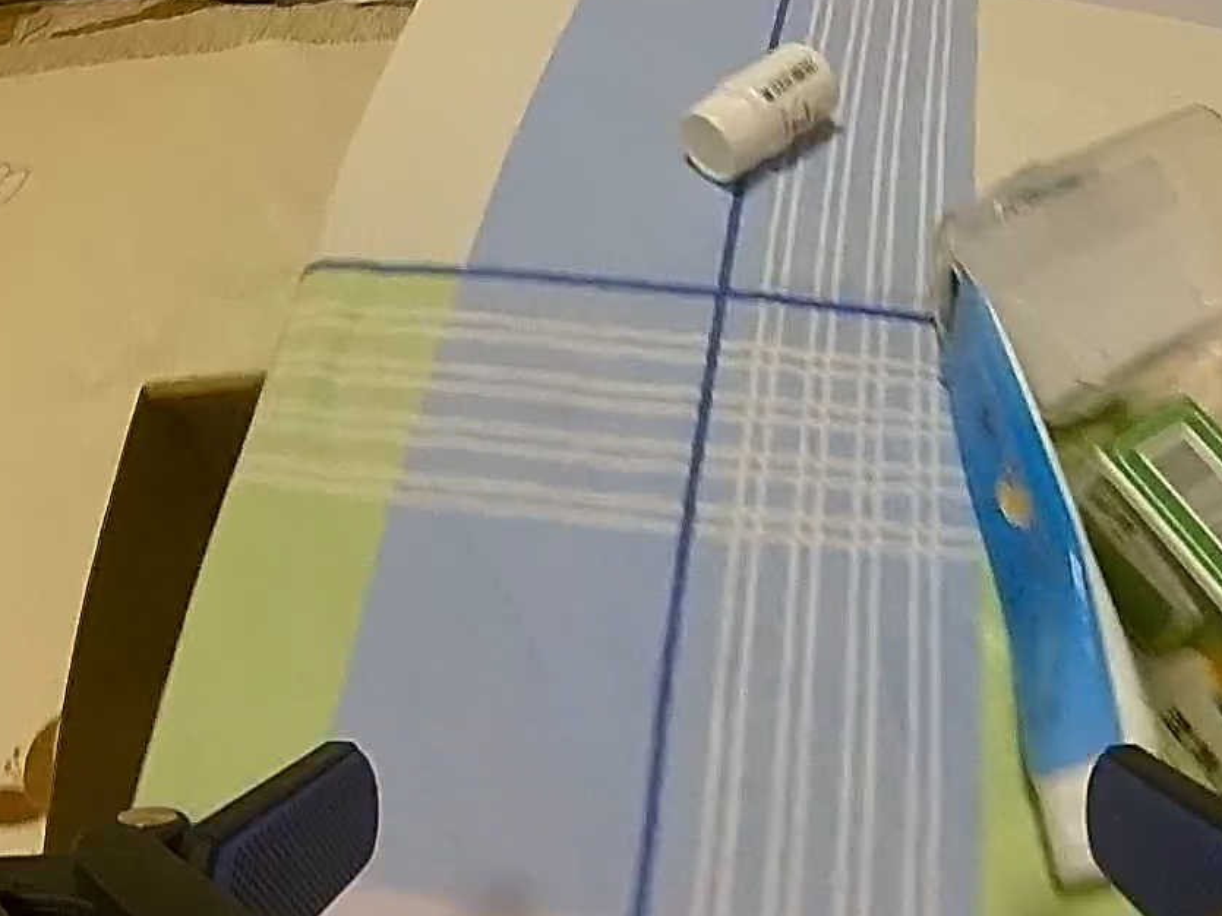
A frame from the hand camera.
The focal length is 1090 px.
Q1. Filling the blank in 'the white pill bottle at (760,109) is to the ___ of the blue tube at (1032,556)', which word makes it true, right or left?
A1. left

Q2. Turn this picture upside down. Is the white pill bottle at (760,109) then on the right or left of the blue tube at (1032,556)?
A2. right

Q3. If the gripper ignored the item closer to the image's bottom edge, which of the blue tube at (1032,556) or the white pill bottle at (760,109) would it pick?
A3. the white pill bottle

Q4. After mirroring the image left-to-right, which would appear higher, the blue tube at (1032,556) or the white pill bottle at (760,109)?
A4. the white pill bottle

